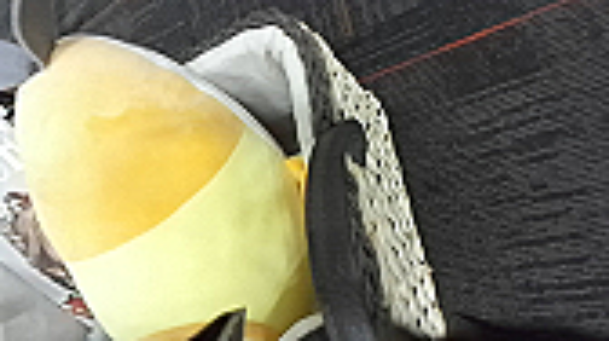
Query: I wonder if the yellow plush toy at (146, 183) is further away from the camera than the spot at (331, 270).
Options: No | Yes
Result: Yes
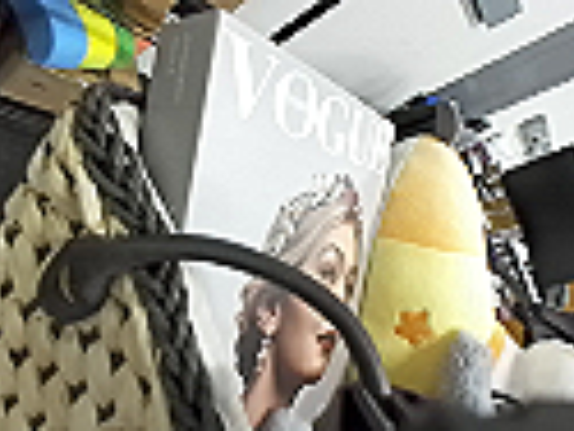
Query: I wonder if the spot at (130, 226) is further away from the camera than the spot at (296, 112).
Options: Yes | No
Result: No
